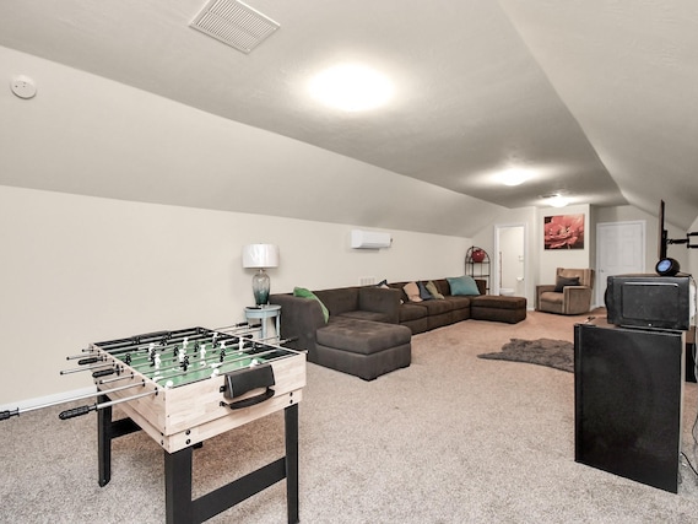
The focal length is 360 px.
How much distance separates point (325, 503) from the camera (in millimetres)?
1764

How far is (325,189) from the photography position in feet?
15.2

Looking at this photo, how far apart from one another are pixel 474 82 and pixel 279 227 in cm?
299

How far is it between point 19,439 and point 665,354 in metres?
3.97

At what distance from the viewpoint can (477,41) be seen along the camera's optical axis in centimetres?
196

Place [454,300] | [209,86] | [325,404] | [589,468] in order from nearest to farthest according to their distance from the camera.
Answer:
[589,468] < [209,86] < [325,404] < [454,300]

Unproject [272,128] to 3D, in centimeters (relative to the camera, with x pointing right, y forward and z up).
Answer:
(-71, 332, 124)

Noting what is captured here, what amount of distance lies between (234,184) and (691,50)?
3563 mm

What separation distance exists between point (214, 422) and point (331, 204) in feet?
12.7

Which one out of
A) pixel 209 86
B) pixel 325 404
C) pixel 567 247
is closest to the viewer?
pixel 209 86

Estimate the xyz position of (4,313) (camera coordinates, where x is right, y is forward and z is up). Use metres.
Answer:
(-2.72, 2.82, -0.41)

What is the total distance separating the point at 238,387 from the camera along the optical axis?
137 centimetres

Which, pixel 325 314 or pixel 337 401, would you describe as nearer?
pixel 337 401

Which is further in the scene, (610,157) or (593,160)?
(593,160)

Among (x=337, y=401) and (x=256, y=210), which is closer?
(x=337, y=401)

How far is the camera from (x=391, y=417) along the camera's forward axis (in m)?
2.70

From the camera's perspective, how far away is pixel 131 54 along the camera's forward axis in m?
2.11

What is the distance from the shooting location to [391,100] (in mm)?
2721

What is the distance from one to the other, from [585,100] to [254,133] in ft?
8.63

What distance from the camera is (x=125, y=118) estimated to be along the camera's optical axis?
8.97 feet

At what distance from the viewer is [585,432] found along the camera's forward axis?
2073 mm

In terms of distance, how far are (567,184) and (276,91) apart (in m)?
5.03

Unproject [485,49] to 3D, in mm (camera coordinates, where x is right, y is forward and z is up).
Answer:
(776, 2045, 1210)
